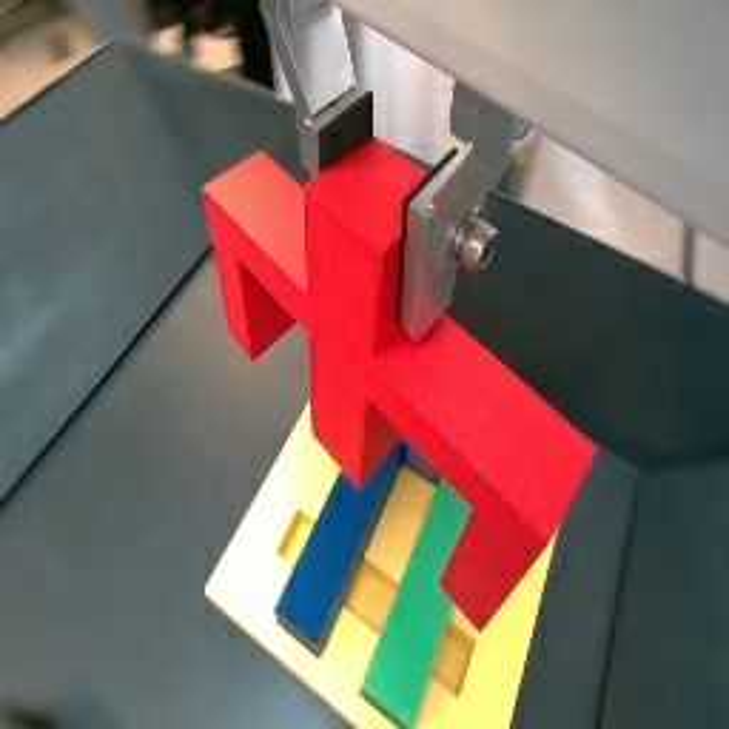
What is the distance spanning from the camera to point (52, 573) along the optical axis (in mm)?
403

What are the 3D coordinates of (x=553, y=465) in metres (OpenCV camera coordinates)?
(0.057, 0.022, 0.127)

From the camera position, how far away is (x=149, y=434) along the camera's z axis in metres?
0.465

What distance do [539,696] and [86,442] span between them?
465mm

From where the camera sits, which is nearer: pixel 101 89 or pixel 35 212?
pixel 35 212

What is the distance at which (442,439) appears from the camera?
5.18 inches

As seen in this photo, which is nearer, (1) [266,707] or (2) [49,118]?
(1) [266,707]

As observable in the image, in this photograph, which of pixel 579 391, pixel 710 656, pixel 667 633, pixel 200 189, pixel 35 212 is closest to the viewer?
pixel 710 656

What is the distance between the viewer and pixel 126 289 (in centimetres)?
51.1

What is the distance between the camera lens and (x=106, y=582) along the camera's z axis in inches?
15.74

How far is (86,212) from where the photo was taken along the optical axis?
0.494 m

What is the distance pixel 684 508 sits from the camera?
388 millimetres

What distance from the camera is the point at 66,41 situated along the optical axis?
3.402 ft

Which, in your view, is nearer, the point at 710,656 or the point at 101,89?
the point at 710,656

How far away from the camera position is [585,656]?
37.2 cm

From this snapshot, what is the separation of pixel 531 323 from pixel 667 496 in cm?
17.2

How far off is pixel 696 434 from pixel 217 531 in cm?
44.3

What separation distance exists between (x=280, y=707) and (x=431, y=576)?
0.500ft

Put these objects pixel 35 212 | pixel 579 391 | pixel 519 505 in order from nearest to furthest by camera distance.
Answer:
pixel 519 505
pixel 579 391
pixel 35 212

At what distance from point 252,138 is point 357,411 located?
1.315ft

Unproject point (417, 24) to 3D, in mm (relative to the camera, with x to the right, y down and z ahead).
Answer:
(11, -46, 79)

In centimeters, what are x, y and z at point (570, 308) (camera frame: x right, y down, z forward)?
(18.9, -3.7, 39.0)

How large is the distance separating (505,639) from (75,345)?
1.544 ft
